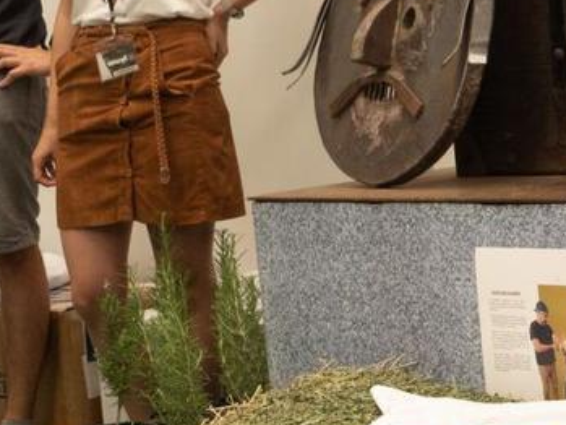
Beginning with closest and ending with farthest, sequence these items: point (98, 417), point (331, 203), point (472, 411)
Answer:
point (472, 411) → point (331, 203) → point (98, 417)

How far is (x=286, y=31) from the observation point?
12.0ft

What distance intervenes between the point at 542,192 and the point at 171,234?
40.3 inches

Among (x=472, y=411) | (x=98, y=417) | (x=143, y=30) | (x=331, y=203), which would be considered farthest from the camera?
(x=98, y=417)

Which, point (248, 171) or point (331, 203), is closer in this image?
point (331, 203)

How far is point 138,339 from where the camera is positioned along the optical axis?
2888 mm

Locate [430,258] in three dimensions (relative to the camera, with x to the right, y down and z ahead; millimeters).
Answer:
(206, 65, 2368)

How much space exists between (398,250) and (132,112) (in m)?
0.74

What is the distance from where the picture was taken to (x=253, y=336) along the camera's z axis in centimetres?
284

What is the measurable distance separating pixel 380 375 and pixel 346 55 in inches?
21.3

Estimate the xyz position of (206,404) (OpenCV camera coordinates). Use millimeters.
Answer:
(-123, 308, 2705)

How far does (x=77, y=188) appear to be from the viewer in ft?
10.0

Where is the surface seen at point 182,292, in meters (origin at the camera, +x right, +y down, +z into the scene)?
(-0.17, 0.14, 2.85)

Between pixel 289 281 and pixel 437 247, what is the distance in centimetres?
33

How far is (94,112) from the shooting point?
3.00m

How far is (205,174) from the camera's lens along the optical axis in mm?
3017

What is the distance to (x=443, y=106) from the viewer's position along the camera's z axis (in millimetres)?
2445

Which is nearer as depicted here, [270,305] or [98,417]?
[270,305]

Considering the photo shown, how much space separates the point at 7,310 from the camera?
355 centimetres

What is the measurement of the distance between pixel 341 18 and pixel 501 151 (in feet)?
1.10

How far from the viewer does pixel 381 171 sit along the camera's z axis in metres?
2.55

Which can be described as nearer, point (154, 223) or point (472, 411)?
point (472, 411)

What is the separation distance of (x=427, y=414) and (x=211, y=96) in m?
1.06
